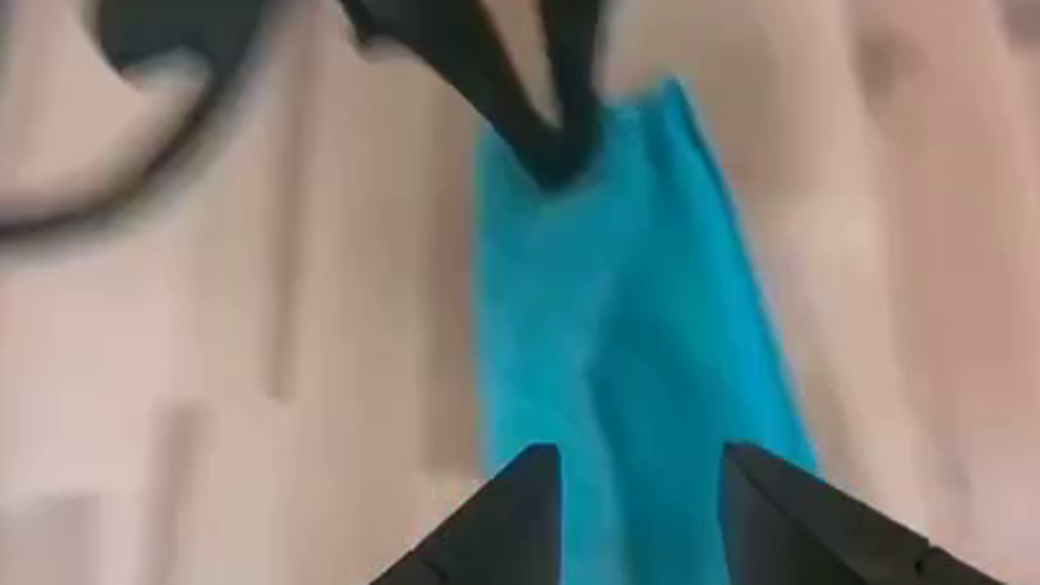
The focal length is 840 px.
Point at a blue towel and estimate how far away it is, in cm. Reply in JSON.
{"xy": [635, 374], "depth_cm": 23.5}
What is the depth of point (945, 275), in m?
0.231
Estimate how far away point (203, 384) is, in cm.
27.1
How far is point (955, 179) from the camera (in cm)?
23.9
